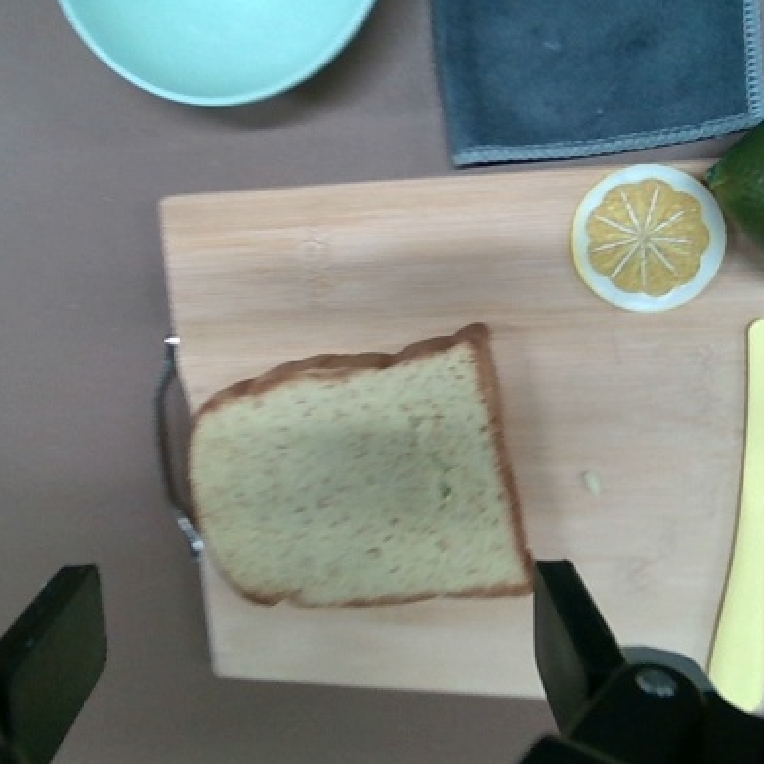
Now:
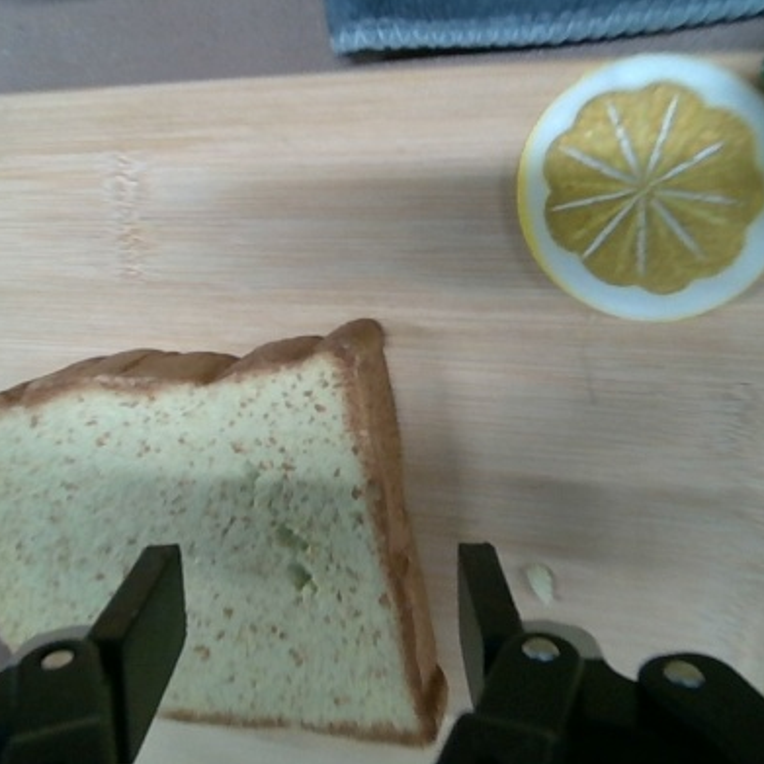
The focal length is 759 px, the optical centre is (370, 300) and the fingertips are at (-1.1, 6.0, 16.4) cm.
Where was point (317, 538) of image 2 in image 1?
[457, 461]
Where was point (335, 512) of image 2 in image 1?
[469, 443]
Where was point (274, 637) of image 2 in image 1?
[426, 534]
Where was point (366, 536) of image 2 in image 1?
[490, 456]
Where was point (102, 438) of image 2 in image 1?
[308, 411]
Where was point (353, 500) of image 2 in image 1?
[481, 434]
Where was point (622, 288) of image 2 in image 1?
[634, 294]
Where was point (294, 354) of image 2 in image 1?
[441, 345]
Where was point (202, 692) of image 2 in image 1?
[373, 582]
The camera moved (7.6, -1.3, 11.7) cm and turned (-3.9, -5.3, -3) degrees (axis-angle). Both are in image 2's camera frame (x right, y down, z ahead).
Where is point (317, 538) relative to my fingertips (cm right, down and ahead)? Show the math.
In image 1: (457, 461)
Lens distortion: small
With the camera's turn undone = (457, 461) rotated by (3.9, 5.3, 3) degrees = (520, 416)
Disparity in x = 520 − 317 = 203 px
Pixels from centre = 520 − 370 = 150 px
Depth = (focal length × move right − pixels from centre × move ahead) ÷ disparity = (759 × 7.6 − 150 × 11.7) ÷ 203 = (5768.4 − 1755) ÷ 203 = 4013.4 ÷ 203 = 19.8 cm
Right of the camera = (x − centre x) × depth ÷ focal length = (317 − 370) × 19.8 ÷ 759 = -1.4 cm
Down from the camera = (y − centre y) × depth ÷ focal length = (538 − 300) × 19.8 ÷ 759 = 6.2 cm
Offset = (right, down, depth) − fingertips = (-1.4, 6.2, 19.8) − (-1.1, 6.0, 16.4) = (-0.3, 0.2, 3.4) cm
Is that point where the fingertips would close? no
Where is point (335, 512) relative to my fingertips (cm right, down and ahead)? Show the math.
In image 1: (469, 443)
Lens distortion: small
With the camera's turn undone = (469, 443) rotated by (3.9, 5.3, 3) degrees = (534, 399)
Disparity in x = 534 − 335 = 199 px
Pixels from centre = 534 − 370 = 164 px
Depth = (focal length × move right − pixels from centre × move ahead) ÷ disparity = (759 × 7.6 − 164 × 11.7) ÷ 199 = (5768.4 − 1918.8) ÷ 199 = 3849.6 ÷ 199 = 19.3 cm
Right of the camera = (x − centre x) × depth ÷ focal length = (335 − 370) × 19.3 ÷ 759 = -0.9 cm
Down from the camera = (y − centre y) × depth ÷ focal length = (512 − 300) × 19.3 ÷ 759 = 5.4 cm
Offset = (right, down, depth) − fingertips = (-0.9, 5.4, 19.3) − (-1.1, 6.0, 16.4) = (0.2, -0.6, 2.9) cm
Is that point where the fingertips would close? no
